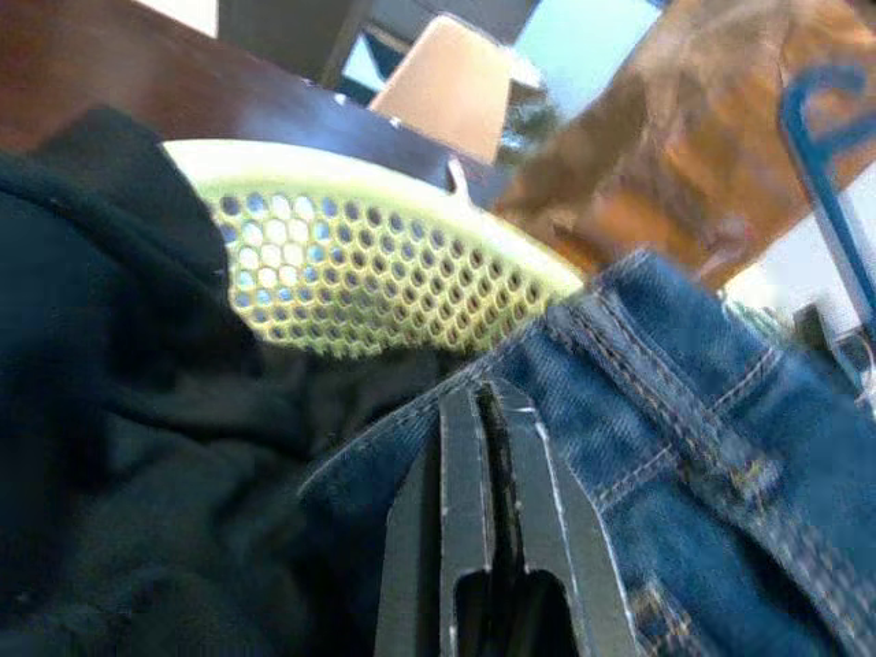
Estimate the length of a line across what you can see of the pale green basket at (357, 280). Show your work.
Physical size ~ 9.8 cm
Edges: (340, 356), (384, 168)
Size in the image = sqrt((384 - 340)**2 + (356 - 168)**2) = 193 px
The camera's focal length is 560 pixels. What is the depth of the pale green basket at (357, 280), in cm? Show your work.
Depth = focal length * physical size / size in the image = 560 * 9.8 / 193 = 28.4 cm
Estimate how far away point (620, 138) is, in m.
0.445
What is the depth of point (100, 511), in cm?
13.3
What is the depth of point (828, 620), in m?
0.115
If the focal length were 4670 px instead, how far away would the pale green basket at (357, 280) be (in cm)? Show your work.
Depth = focal length * physical size / size in the image = 4670 * 9.8 / 193 = 237.1 cm
